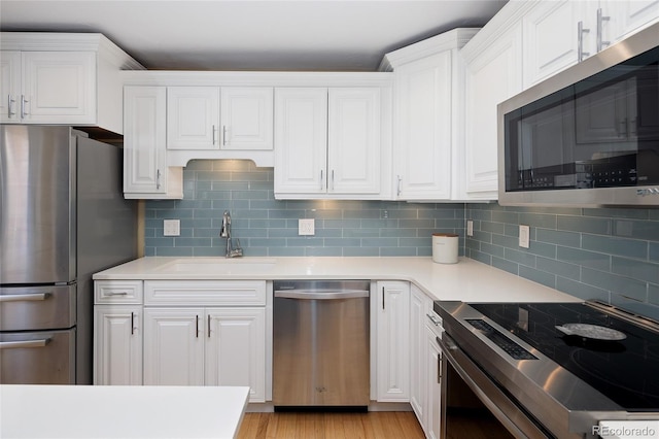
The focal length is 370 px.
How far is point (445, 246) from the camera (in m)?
2.547
